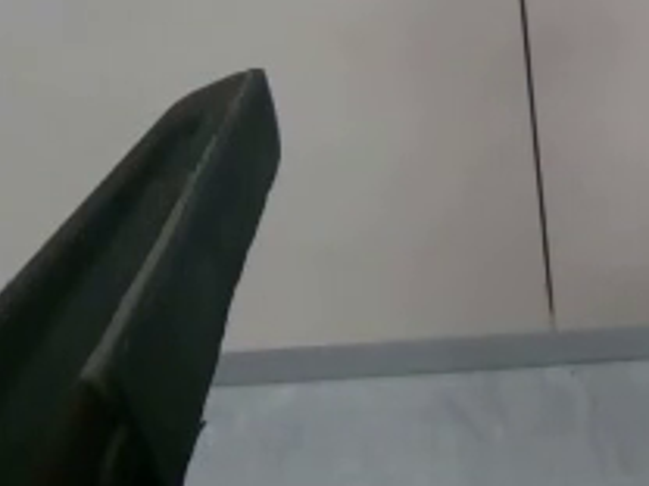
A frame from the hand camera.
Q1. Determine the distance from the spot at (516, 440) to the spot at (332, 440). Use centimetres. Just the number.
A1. 16.1

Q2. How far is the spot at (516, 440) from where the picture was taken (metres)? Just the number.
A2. 0.879

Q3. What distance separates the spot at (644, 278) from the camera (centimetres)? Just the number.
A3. 74.8

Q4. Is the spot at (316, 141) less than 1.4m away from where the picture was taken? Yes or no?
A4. yes

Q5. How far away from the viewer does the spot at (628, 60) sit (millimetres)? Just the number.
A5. 602

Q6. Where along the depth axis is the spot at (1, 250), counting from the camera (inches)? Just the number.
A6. 31.3

